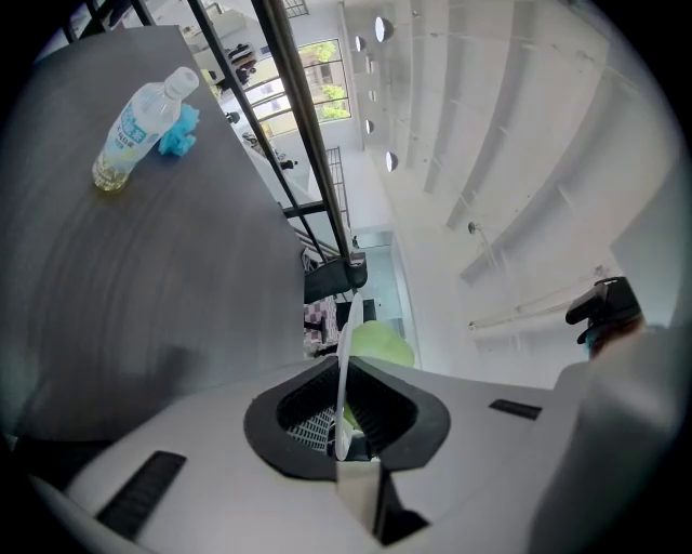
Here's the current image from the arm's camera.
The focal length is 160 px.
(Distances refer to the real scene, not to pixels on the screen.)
dist the spot at pixel [283, 360] to the spot at pixel [434, 278]	3.8 meters
real distance the spot at pixel [421, 165] to the spot at pixel [468, 219]	2.1 meters
point-to-point distance the spot at pixel [382, 227]–the spot at pixel [333, 145]	3.6 meters
the spot at pixel [434, 278] depth from viewpoint	3.6 meters
shallower of the spot at pixel [421, 165] and the spot at pixel [283, 360]	The spot at pixel [283, 360]
the spot at pixel [333, 145] depth (from camera)	4.9 meters
camera proximity the spot at pixel [468, 219] vs the spot at pixel [342, 246]	The spot at pixel [342, 246]
the spot at pixel [382, 227] distance from viewpoint	4.5 meters
